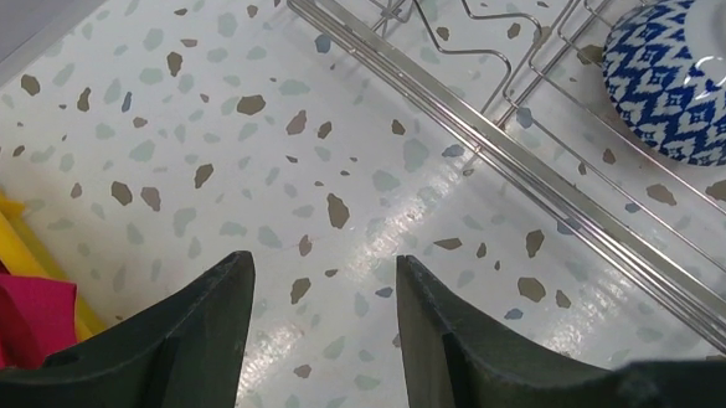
Q: Suppose the robot wants the blue-white bowl located at (672, 51) to leave its view as fast as possible. Should it rotate the camera left or right? Answer in JSON.
A: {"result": "left"}
Q: If the blue-white bowl located at (672, 51) were nudged toward the picture's centre line, which way would it travel, left or right? Answer in JSON.
A: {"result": "left"}
